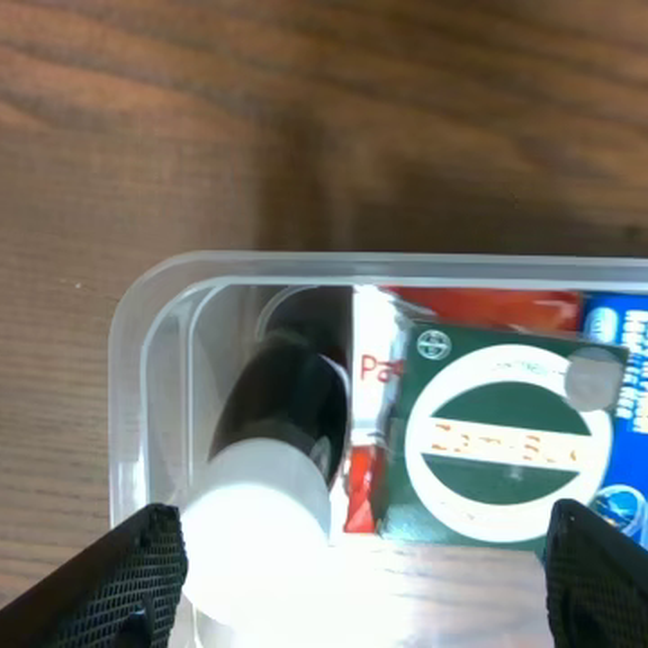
> Give the lateral move that would center the gripper on the container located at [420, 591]. Round it.
3 centimeters to the right
> How far forward is the container, measured from the fingertips along where the gripper points? Round it.
10 centimeters
